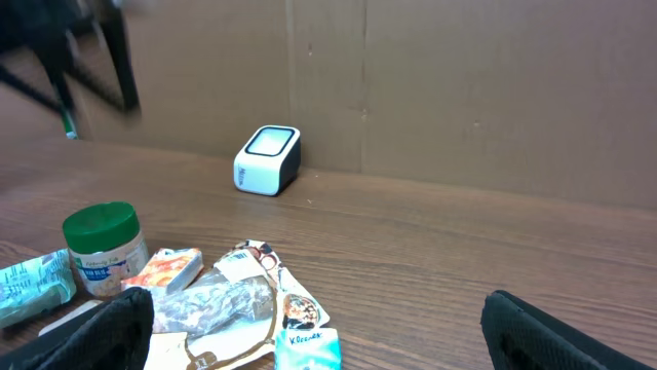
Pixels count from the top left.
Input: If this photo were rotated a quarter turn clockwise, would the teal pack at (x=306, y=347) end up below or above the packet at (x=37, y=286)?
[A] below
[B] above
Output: [A] below
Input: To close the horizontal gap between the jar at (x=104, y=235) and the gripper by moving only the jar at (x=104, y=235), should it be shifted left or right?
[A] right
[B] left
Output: [A] right
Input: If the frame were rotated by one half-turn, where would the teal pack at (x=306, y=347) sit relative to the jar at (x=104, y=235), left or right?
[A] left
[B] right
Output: [A] left
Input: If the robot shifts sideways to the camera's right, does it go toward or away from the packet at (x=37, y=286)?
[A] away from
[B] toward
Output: [A] away from
